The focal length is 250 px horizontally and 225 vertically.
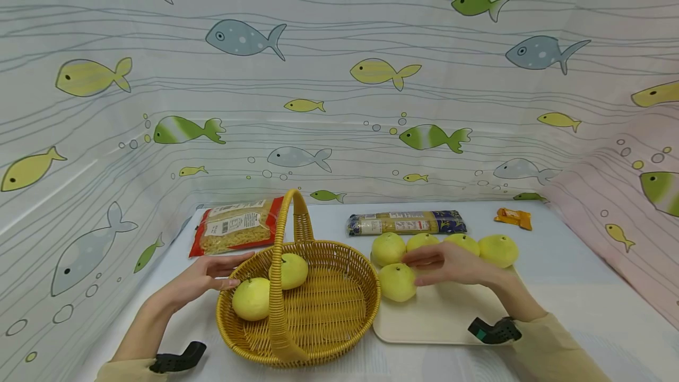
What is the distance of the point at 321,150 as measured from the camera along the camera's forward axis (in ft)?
2.094

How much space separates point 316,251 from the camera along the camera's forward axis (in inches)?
20.40

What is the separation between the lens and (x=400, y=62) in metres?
0.519

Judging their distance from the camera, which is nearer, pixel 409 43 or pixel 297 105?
pixel 409 43

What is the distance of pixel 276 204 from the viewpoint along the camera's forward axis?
66.1cm

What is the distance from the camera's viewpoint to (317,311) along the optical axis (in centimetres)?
46.2

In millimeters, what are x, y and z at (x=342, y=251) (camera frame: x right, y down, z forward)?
(-4, 137, 504)

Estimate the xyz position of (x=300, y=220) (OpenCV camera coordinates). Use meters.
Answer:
(-0.083, 0.062, 0.471)

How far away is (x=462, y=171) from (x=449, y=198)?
0.335ft

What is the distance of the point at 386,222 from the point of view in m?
0.621

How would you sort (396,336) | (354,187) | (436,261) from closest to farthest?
(396,336), (436,261), (354,187)

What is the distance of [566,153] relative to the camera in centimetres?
58.0

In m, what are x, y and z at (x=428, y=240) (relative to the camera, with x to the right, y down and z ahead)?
(0.170, 0.111, 0.502)

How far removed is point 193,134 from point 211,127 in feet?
0.155

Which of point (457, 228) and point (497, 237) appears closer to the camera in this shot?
point (497, 237)

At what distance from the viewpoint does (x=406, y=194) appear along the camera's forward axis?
0.704m

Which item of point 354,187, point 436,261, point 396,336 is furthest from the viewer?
point 354,187

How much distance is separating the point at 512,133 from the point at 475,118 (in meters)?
0.102

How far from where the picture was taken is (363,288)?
49.4 cm

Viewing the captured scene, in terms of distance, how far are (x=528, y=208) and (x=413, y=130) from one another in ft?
1.409

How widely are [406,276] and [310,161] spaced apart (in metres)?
0.385

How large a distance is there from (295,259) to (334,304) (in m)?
0.123

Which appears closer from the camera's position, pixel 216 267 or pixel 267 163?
pixel 216 267
